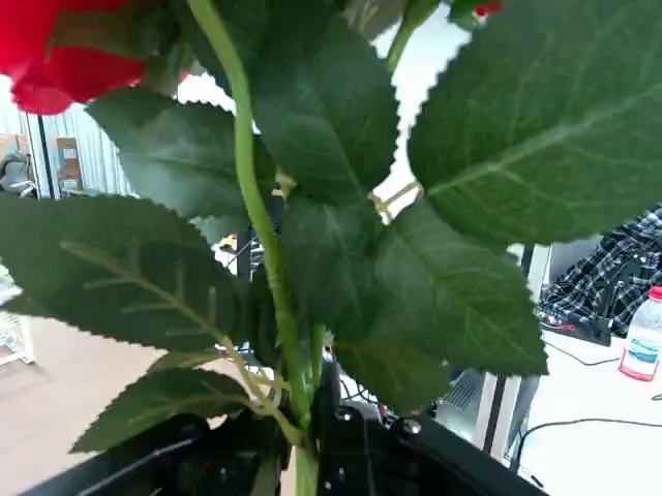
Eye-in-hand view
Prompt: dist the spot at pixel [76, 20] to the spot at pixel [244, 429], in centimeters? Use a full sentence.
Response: The real-world distance between the spot at pixel [76, 20] and the spot at pixel [244, 429] is approximately 11.3 cm.

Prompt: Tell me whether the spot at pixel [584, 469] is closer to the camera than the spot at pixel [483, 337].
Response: No

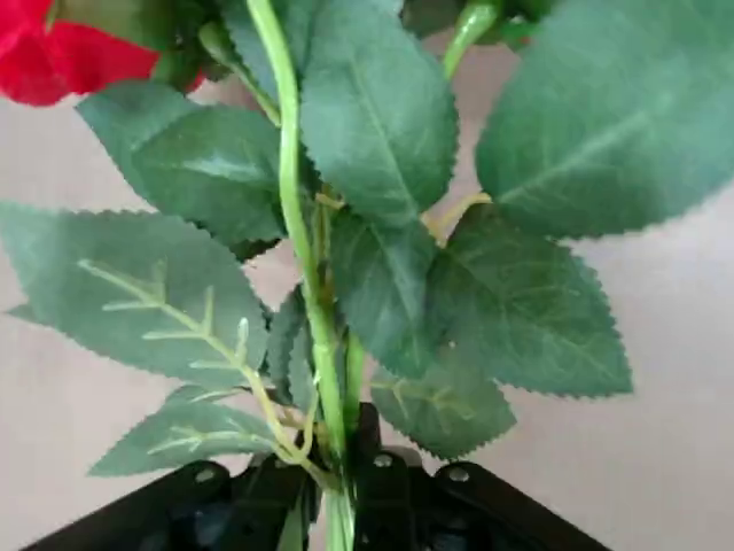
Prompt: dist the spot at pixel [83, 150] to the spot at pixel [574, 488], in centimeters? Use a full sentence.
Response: The real-world distance between the spot at pixel [83, 150] and the spot at pixel [574, 488] is approximately 32.4 cm.

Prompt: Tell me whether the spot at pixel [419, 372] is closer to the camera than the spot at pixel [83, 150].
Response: Yes

